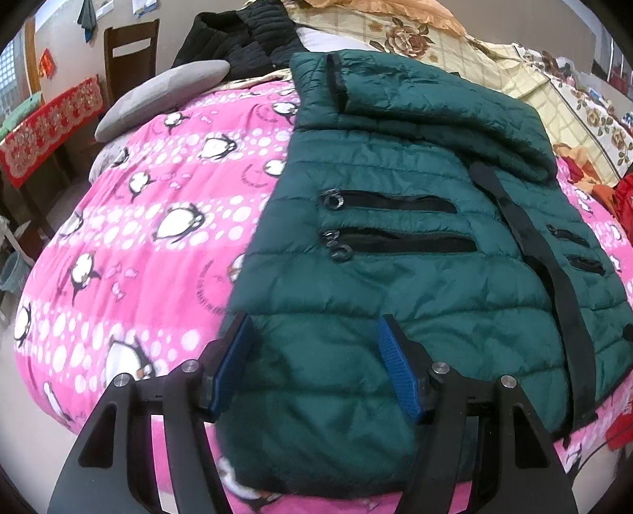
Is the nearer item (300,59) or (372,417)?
(372,417)

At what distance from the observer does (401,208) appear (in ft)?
0.577

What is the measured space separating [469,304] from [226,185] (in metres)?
0.243

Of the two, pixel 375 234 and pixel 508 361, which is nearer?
pixel 508 361

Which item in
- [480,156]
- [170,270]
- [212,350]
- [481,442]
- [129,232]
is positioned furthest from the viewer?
[480,156]

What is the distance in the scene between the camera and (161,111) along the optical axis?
0.465 meters

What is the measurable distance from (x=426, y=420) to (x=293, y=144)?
263mm

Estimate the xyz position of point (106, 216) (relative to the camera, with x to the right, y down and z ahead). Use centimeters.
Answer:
(-24.6, -4.9, 21.2)

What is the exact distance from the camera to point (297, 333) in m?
0.116

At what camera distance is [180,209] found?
22.1 cm

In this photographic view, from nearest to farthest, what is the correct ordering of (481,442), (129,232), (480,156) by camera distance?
(481,442), (129,232), (480,156)

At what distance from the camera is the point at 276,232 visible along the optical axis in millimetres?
159

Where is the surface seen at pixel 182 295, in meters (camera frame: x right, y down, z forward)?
(-0.097, 0.028, 0.161)

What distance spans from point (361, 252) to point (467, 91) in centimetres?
30.2

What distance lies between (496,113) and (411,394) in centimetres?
35.5

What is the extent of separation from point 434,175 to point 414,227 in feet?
0.270

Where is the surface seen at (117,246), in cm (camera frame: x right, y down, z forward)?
(-19.6, -1.2, 18.8)

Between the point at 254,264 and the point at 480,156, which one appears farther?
the point at 480,156

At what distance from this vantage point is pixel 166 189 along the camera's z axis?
0.240 metres

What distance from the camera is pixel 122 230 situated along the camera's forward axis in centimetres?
20.1

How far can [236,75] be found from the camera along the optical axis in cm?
58.4

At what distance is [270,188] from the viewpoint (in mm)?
236
